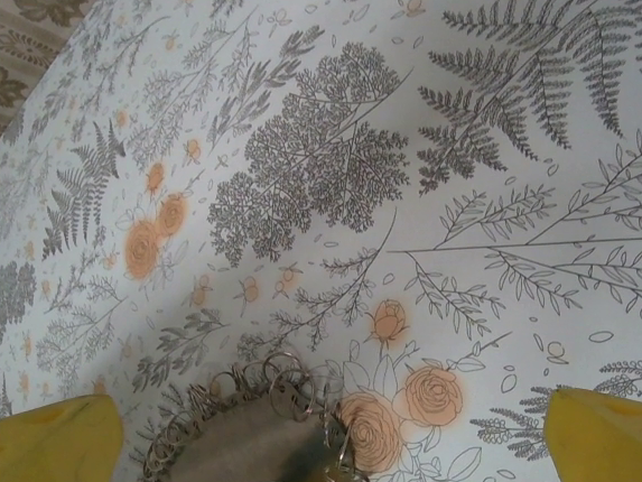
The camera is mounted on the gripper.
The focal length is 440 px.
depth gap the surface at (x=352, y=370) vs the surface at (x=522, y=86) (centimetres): 3.2
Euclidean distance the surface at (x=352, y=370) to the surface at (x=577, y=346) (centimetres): 10.3
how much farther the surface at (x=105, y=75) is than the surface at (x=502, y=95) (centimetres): 20.5
